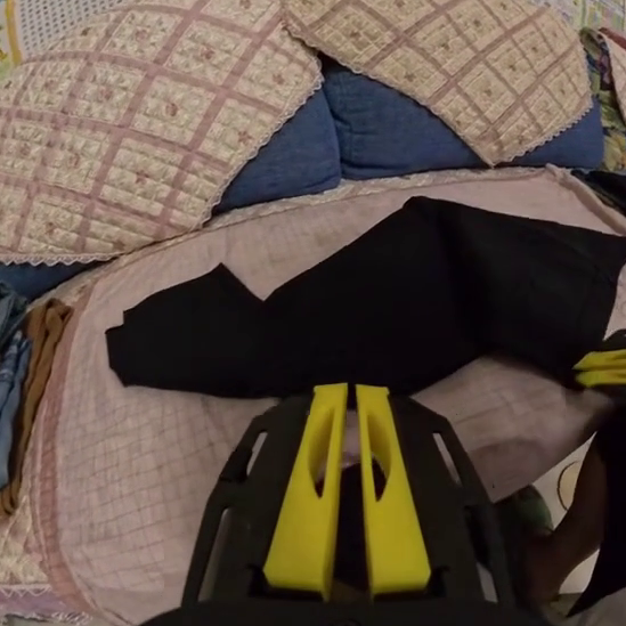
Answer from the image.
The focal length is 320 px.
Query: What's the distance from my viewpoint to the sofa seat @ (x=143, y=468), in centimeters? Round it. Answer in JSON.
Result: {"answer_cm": 33}
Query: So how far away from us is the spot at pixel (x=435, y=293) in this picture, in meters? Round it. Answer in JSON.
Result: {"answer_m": 0.44}
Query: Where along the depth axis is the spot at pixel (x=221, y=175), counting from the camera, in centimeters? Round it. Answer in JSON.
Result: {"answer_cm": 70}
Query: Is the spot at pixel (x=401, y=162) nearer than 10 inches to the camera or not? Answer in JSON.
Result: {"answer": false}
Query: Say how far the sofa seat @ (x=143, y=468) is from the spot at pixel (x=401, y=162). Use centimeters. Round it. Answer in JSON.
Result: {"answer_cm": 89}
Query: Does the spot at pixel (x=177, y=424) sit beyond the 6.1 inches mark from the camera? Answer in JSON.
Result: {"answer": true}
